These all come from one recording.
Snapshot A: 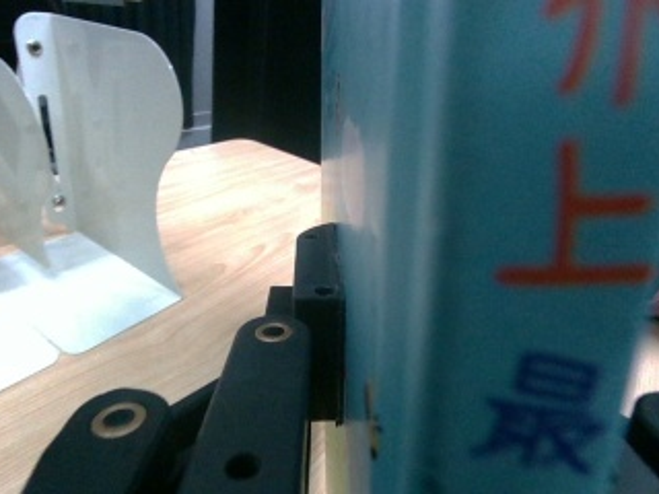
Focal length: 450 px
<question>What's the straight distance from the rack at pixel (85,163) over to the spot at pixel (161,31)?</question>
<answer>~2061 millimeters</answer>
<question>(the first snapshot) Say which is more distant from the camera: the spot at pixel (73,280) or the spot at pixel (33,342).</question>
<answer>Looks like the spot at pixel (73,280).</answer>
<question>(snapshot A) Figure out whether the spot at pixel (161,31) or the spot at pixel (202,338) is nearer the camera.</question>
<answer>It's the spot at pixel (202,338).</answer>
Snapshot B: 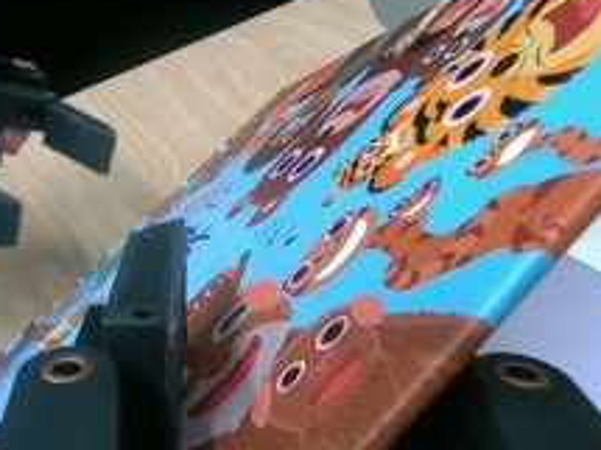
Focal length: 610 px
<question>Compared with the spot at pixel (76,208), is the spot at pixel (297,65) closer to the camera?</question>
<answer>No.</answer>
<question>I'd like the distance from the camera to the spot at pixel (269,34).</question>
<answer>About 588 millimeters.</answer>
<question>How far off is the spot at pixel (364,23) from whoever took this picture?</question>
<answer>The spot at pixel (364,23) sits about 575 millimeters away.</answer>
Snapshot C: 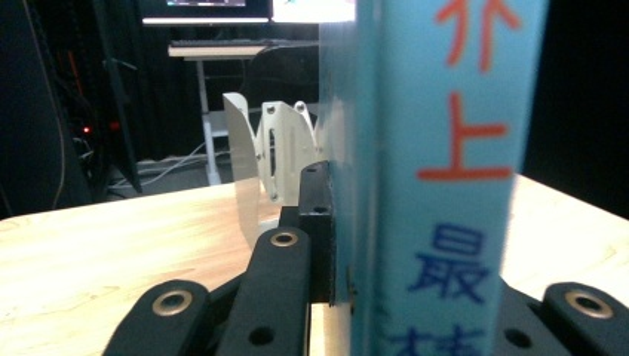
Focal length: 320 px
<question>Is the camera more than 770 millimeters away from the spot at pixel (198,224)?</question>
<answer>No.</answer>
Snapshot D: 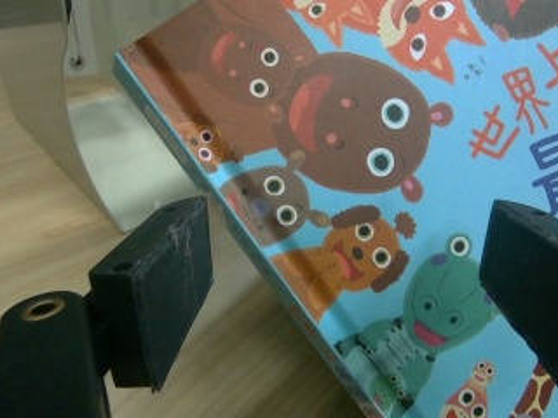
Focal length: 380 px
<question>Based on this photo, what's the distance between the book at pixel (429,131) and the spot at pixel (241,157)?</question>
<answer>approx 65 millimeters</answer>
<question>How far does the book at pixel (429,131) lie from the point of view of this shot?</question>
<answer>I'd say 121 millimeters.</answer>
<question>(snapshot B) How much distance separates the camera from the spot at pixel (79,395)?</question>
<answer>Somewhere near 65 millimeters.</answer>
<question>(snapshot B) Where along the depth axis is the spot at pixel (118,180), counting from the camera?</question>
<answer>That's 436 millimeters.</answer>
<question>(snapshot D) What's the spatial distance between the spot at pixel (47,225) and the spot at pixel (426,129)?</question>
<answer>I'd say 211 millimeters.</answer>
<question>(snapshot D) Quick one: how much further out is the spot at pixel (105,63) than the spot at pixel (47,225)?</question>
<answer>By about 74 millimeters.</answer>
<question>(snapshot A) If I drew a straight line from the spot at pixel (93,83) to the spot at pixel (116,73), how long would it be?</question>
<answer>roughly 30 millimeters</answer>
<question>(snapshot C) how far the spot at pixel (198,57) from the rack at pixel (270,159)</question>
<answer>1112 millimeters</answer>
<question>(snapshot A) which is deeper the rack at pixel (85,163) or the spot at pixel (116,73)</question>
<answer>The rack at pixel (85,163) is further.</answer>
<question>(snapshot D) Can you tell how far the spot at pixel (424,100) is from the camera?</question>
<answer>Somewhere near 118 millimeters.</answer>
